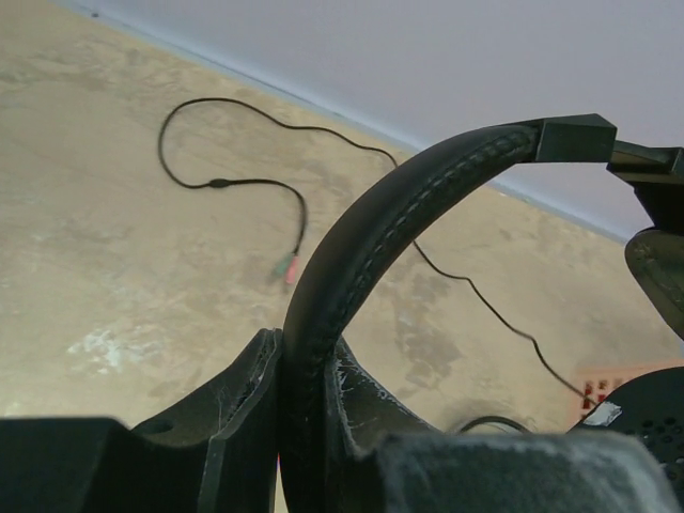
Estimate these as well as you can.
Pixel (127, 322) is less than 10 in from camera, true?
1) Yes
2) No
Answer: 2
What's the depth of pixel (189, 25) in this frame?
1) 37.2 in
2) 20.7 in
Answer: 2
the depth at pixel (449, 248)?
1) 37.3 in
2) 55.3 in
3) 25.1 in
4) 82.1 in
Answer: 3
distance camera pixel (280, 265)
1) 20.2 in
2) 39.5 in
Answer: 1
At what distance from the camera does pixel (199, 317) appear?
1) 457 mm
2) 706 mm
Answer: 1
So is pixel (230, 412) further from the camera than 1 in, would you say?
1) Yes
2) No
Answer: 1
